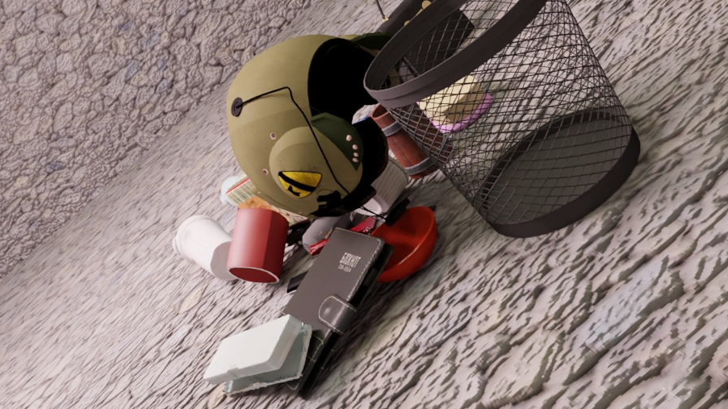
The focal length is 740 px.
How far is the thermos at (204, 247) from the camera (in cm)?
136.4
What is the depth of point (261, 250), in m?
1.13
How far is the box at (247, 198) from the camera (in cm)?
118.8
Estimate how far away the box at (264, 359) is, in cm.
92.1
